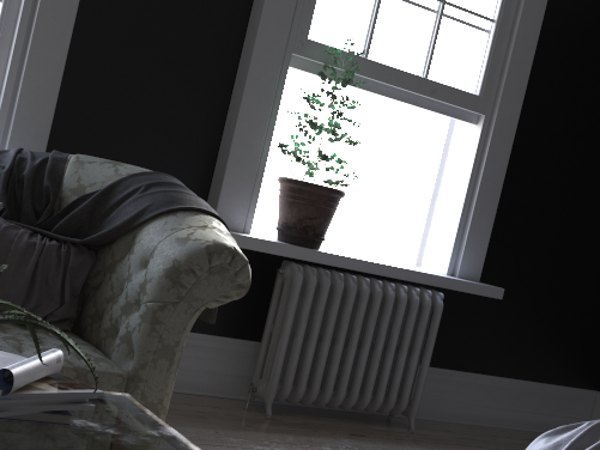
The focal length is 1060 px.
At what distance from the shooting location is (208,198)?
18.5 ft

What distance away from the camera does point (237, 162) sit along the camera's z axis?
5563 mm

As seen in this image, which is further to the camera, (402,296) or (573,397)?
(573,397)

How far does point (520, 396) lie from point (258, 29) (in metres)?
3.06

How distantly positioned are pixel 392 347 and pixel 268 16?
1.93 metres

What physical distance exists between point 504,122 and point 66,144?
8.69 ft

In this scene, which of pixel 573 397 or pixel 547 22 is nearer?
pixel 547 22

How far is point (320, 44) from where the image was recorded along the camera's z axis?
5.74 meters

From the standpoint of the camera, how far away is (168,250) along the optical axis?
3.91 metres

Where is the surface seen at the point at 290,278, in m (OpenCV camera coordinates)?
(-0.05, 0.28, 5.61)

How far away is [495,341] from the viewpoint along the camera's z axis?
6784 millimetres

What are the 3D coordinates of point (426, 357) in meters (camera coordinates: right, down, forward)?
(0.73, 0.76, 6.05)

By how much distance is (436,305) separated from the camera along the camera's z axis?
6053 mm

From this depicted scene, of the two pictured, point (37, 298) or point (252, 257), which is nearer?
point (37, 298)

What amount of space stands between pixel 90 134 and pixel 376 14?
1.73m

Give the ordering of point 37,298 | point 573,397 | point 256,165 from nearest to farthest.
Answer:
point 37,298 → point 256,165 → point 573,397

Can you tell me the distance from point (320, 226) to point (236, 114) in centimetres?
74

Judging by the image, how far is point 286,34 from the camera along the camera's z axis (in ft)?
18.4

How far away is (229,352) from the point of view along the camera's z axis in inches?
229

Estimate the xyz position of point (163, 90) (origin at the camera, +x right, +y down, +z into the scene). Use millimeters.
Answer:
(-693, -685, 5461)

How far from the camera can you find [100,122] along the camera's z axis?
532cm

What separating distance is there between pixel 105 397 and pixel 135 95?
2.93 meters

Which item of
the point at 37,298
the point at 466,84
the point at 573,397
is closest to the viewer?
the point at 37,298
